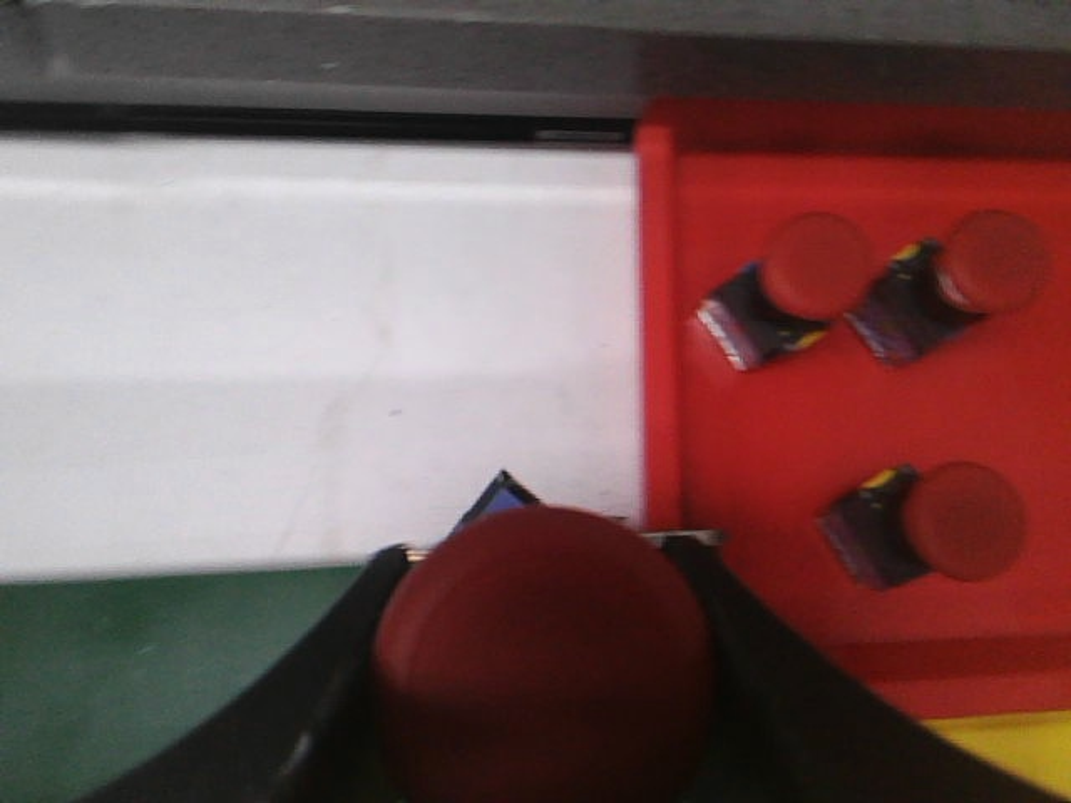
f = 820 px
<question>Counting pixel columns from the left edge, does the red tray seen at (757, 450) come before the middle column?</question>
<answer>no</answer>
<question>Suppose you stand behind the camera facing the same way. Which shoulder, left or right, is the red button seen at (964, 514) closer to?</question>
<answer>right</answer>
